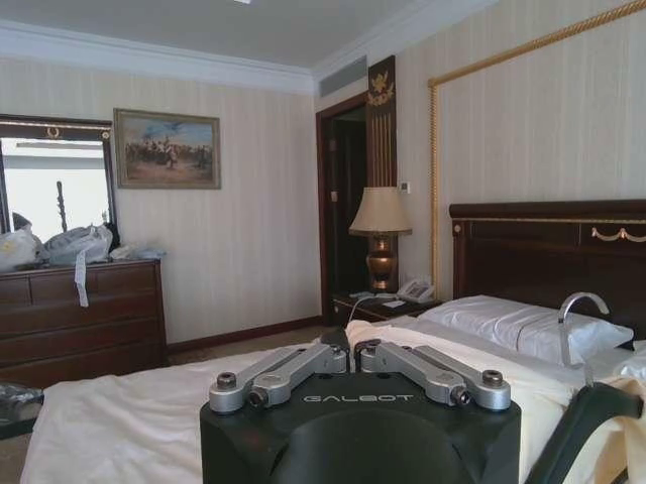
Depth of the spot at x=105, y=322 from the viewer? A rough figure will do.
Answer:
2.7 meters
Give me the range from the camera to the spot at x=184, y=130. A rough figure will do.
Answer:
3.3 meters
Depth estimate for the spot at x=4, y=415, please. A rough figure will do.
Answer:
2.3 meters
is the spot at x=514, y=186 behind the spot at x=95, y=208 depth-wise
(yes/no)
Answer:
no
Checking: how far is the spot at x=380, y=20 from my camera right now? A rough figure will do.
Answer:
2.8 meters
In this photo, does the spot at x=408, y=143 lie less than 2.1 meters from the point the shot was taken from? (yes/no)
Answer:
no
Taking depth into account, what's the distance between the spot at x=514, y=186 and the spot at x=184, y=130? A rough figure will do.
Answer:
2.6 meters
